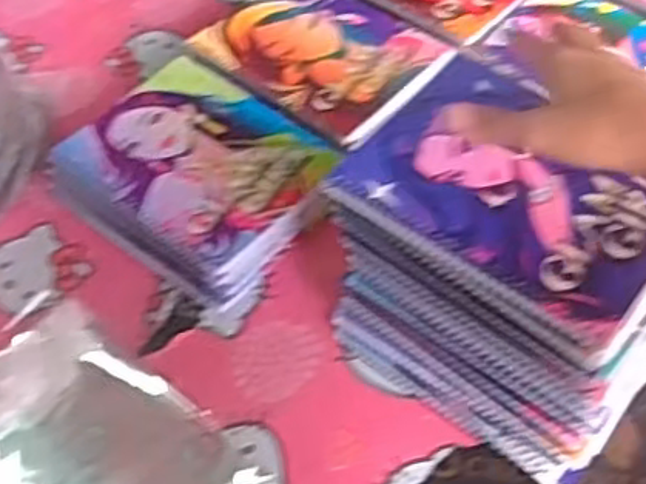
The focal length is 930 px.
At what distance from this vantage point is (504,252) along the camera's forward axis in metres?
0.530

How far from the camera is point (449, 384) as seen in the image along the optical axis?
64.2 centimetres

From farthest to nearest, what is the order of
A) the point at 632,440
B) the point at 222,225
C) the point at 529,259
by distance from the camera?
1. the point at 222,225
2. the point at 632,440
3. the point at 529,259

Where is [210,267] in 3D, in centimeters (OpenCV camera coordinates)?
(-8.2, 1.7, 70.9)

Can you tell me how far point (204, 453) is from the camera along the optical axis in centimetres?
66.9

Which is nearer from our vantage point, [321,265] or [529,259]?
[529,259]

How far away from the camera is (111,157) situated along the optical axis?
2.587 ft

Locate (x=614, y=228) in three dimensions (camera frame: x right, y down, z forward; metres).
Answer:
(0.171, -0.007, 0.535)

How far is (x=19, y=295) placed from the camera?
76.8 centimetres

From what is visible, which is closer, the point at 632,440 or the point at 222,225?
the point at 632,440

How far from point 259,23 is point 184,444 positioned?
40.3 centimetres

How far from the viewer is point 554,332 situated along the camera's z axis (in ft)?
1.661

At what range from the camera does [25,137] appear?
0.813 meters

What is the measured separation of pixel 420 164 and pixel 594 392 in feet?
0.562

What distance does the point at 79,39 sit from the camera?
0.949m

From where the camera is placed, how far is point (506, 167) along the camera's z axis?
0.570 m

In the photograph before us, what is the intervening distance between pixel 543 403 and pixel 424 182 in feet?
0.514

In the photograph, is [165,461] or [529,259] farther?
[165,461]

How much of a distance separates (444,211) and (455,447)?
0.184m

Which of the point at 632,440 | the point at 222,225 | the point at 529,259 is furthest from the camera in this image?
the point at 222,225

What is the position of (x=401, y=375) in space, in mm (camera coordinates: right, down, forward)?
(57, 93, 671)

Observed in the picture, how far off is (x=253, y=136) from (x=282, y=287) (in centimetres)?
13.6

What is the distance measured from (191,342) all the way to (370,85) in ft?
0.894
